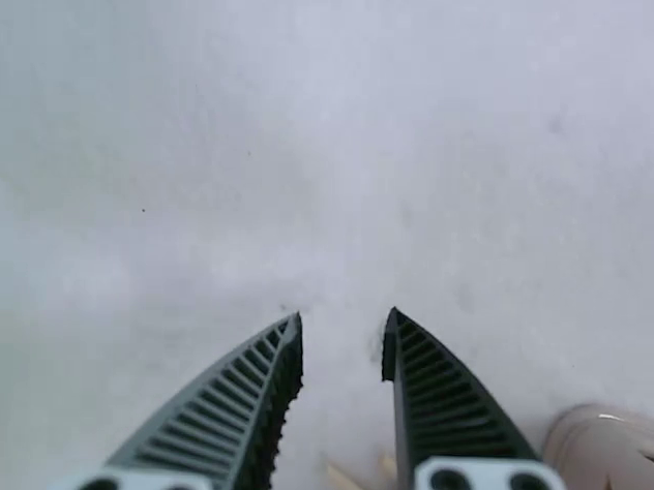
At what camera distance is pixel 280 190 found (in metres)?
0.168

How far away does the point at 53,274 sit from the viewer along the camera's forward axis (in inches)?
6.42

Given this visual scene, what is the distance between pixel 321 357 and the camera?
0.179 metres

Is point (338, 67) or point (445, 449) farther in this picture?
point (338, 67)

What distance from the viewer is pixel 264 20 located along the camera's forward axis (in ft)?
0.519

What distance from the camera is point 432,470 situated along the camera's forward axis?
7.9cm

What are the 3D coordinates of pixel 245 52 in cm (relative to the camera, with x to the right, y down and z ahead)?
(-2.8, -6.5, 15.9)

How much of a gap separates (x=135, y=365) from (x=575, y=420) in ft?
0.553

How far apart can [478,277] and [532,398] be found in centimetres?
5.6

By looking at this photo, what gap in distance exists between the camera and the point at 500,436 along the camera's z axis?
0.297 feet

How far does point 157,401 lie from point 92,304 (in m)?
0.043

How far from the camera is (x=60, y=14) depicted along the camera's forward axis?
150 mm

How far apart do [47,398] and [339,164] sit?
0.443ft

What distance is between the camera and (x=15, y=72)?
151mm

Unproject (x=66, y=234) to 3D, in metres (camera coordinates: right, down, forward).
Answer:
(-0.090, -0.004, 0.162)

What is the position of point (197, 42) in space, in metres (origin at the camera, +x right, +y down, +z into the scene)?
(-0.043, -0.068, 0.156)

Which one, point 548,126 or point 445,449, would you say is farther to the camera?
point 548,126

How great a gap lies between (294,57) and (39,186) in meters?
0.097

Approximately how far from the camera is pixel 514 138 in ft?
0.575

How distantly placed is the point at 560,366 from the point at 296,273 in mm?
113

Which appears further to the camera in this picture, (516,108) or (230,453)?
(516,108)
